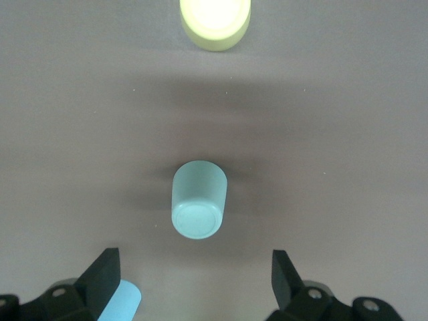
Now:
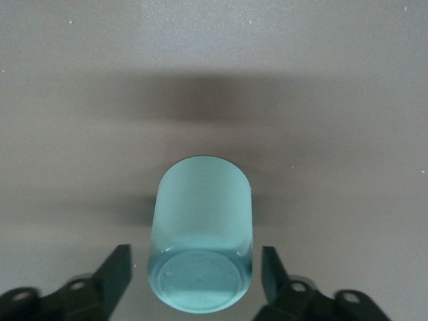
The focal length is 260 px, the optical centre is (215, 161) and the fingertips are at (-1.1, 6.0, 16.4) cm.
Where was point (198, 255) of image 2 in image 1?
[198, 208]
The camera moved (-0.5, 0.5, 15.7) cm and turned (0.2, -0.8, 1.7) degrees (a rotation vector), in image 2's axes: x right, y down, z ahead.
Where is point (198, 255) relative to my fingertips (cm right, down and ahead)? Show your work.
Same point in image 1: (198, 208)
Lens distortion: small
With the camera's turn undone = (198, 208) rotated by (-0.2, 0.8, -1.7) degrees = (203, 209)
Shift in y = 209 − 255 = -46 px
Pixels from centre = 209 − 161 = 48 px
Depth = (focal length × move down − pixels from centre × move ahead) / shift = (260 × 0.5 − 48 × 15.7) / (-46) = (130 − 753.6) / (-46) = -623.6 / (-46) = 13.6 cm
Right of the camera = (x − centre x) × depth / focal length = (198 − 215) × 13.6 / 260 = -0.9 cm
Down from the camera = (y − centre y) × depth / focal length = (255 − 161) × 13.6 / 260 = 4.9 cm
From the fingertips = (right, down, depth) − fingertips = (-0.9, 4.9, 13.6) − (-1.1, 6.0, 16.4) = (0.2, -1.1, -2.8) cm
Between the fingers? maybe
